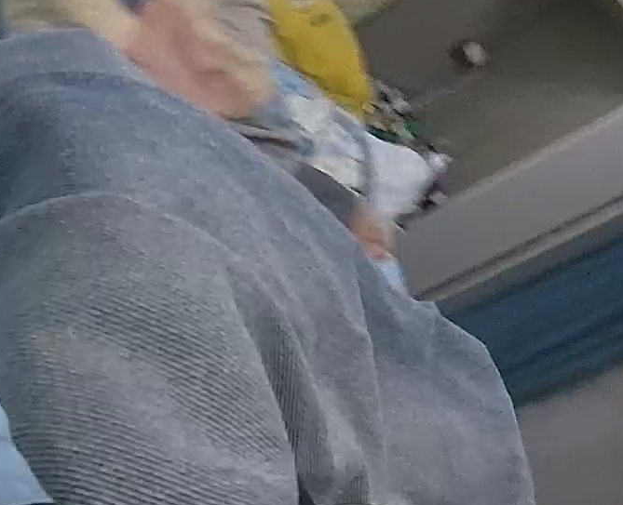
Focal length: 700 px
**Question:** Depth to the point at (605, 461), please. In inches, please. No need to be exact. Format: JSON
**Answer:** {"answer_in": 85}

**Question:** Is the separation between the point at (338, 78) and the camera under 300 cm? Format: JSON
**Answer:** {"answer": true}

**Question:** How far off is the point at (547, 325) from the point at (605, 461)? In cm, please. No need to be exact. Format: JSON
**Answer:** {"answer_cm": 55}

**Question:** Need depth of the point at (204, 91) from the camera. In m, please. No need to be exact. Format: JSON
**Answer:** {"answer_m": 0.77}

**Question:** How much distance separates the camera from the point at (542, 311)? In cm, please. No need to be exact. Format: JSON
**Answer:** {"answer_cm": 212}

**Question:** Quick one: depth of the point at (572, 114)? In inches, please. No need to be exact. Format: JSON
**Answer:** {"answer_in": 68}

